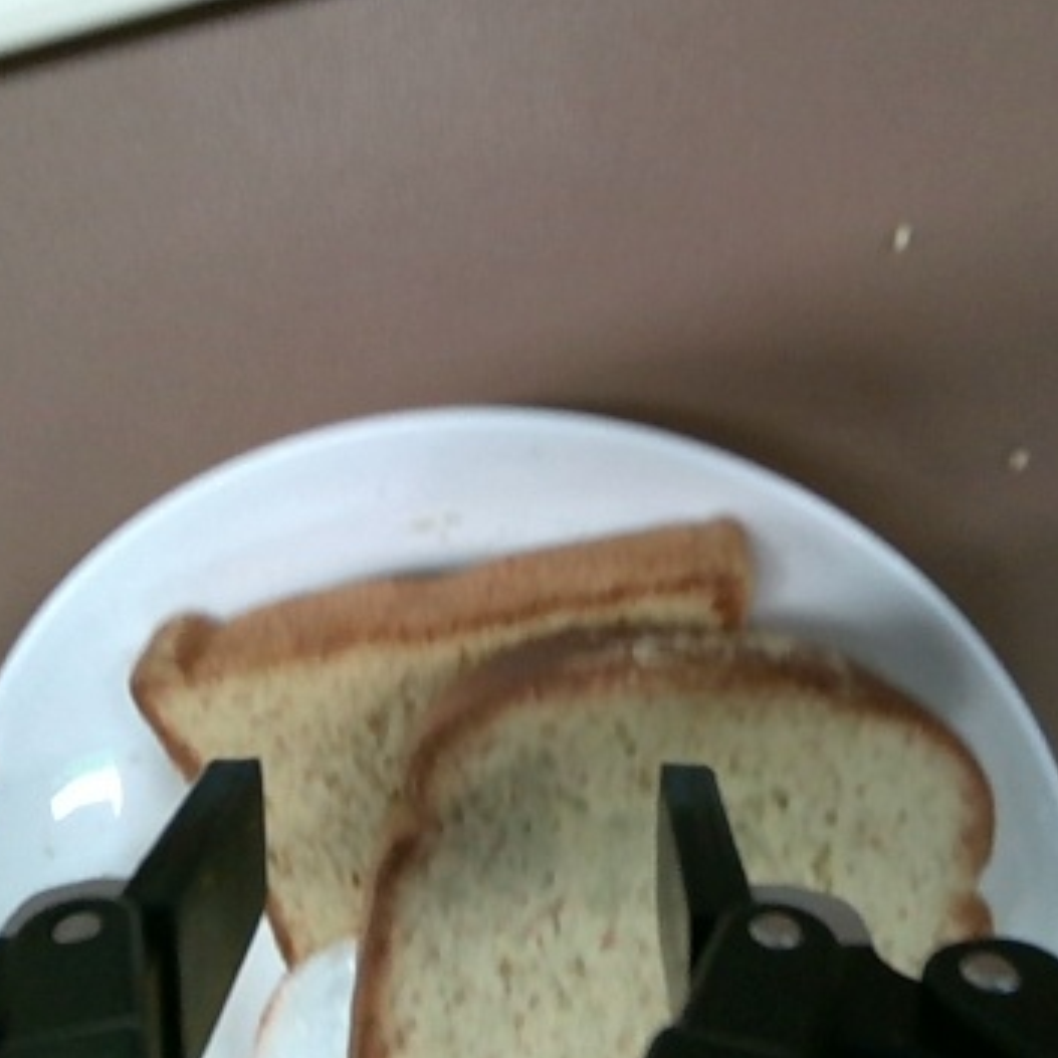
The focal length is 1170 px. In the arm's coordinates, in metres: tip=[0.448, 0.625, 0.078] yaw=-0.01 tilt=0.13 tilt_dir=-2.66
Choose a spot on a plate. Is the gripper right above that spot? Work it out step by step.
Plate: at (568, 471)
Going straight down, the gripper lands at: (493, 744)
Offset right in the picture: about 0.011 m
Offset up in the picture: about 0.039 m
Picture right, in the arm's axes = (cos(yaw), sin(yaw)) = (cos(-0.01), sin(-0.01)) = (1.000, -0.010)
Picture up, in the arm's axes = (-sin(yaw), cos(yaw)) = (0.010, 1.000)
Move = offset right * picture right + offset up * picture up = 0.011 * (1.000, -0.010) + 0.039 * (0.010, 1.000) = (0.011, 0.039) m
Goal = tip + move = (0.448, 0.625) + (0.011, 0.039) = (0.459, 0.664) m
Length of the move = sqrt(0.011^2 + 0.039^2) = 0.041 m
Lined up (within 0.02 m)? 0.041 >= 0.02, so no
